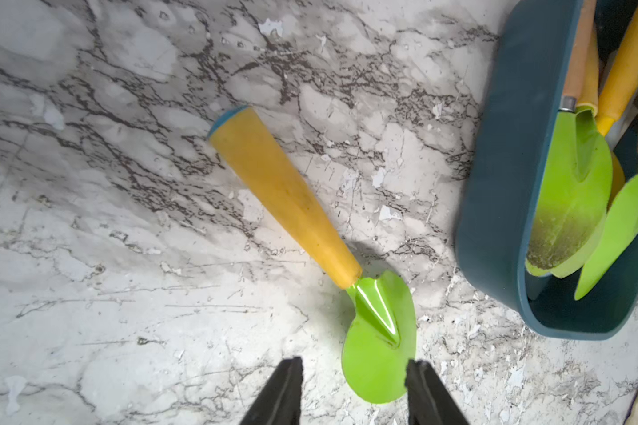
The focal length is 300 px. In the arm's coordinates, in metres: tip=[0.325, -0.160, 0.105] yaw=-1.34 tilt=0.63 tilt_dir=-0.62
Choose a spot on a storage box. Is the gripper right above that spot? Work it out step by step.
Storage box: pixel (499, 165)
Going straight down, the gripper lands at: (278, 287)
Error right in the picture: about 0.139 m
Error up in the picture: about 0.068 m
Picture right, in the arm's axes = (cos(yaw), sin(yaw)) = (cos(-1.34), sin(-1.34)) = (0.229, -0.973)
Picture up, in the arm's axes = (-sin(yaw), cos(yaw)) = (0.973, 0.229)
Move = error right * picture right + error up * picture up = 0.139 * (0.229, -0.973) + 0.068 * (0.973, 0.229) = (0.098, -0.120) m
Target = tip + move = (0.325, -0.160) + (0.098, -0.120) = (0.423, -0.280) m
Distance to move = sqrt(0.098^2 + (-0.120)^2) = 0.155 m
Lined up (within 0.02 m)? 0.155 >= 0.02, so no
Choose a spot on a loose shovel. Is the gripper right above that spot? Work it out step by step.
Loose shovel: pixel (283, 192)
Going straight down, the gripper lands at: (278, 287)
Error right in the picture: about -0.005 m
Error up in the picture: about 0.054 m
Picture right, in the arm's axes = (cos(yaw), sin(yaw)) = (cos(-1.34), sin(-1.34)) = (0.229, -0.973)
Picture up, in the arm's axes = (-sin(yaw), cos(yaw)) = (0.973, 0.229)
Move = error right * picture right + error up * picture up = -0.005 * (0.229, -0.973) + 0.054 * (0.973, 0.229) = (0.051, 0.017) m
Target = tip + move = (0.325, -0.160) + (0.051, 0.017) = (0.376, -0.143) m
Distance to move = sqrt(0.051^2 + 0.017^2) = 0.054 m
Lined up (within 0.02 m)? 0.054 >= 0.02, so no
